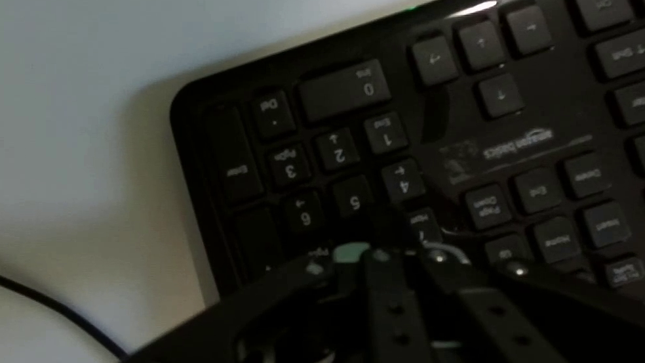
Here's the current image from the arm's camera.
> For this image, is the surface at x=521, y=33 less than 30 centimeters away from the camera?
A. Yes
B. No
A
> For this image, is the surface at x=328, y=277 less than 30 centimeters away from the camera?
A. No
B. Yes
B
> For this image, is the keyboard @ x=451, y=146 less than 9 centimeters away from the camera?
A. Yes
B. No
B
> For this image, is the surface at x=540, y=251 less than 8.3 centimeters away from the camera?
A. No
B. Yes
A
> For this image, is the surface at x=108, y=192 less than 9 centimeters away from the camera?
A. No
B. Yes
A
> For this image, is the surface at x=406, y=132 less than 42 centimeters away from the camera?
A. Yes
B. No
A
